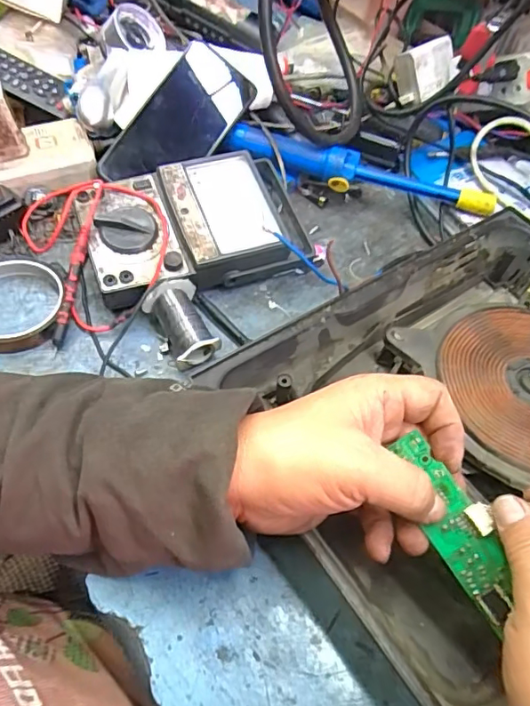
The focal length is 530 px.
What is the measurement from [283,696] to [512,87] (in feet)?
1.898

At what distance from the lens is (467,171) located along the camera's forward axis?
0.552 metres

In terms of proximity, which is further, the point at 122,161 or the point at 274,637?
the point at 122,161

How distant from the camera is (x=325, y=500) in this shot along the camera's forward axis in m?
0.264

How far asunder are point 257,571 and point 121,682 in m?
0.115

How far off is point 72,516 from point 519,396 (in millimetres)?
303

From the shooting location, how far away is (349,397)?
0.285 m

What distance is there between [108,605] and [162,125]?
417 millimetres

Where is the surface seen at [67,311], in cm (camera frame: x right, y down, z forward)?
(-15.7, -3.3, 42.3)

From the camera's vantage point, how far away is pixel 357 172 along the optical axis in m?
0.524

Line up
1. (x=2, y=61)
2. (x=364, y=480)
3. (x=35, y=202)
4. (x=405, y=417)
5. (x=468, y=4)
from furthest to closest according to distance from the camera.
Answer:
(x=468, y=4) > (x=2, y=61) > (x=35, y=202) > (x=405, y=417) > (x=364, y=480)

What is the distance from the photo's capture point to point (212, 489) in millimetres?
259

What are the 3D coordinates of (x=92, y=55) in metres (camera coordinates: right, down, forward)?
(-0.192, -0.330, 0.594)

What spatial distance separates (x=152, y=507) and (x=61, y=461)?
5.8 centimetres

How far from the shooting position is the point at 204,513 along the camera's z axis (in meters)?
0.265

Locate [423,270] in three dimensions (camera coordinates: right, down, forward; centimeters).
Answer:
(13.5, -7.0, 45.6)

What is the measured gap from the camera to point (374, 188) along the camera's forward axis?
0.562 metres

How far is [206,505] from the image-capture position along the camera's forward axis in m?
0.262

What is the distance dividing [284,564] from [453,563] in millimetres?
110

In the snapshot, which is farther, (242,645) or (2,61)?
(2,61)

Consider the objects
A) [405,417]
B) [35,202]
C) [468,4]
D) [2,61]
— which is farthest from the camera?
[468,4]

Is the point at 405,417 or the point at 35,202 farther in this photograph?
the point at 35,202

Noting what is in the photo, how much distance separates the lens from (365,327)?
0.442m
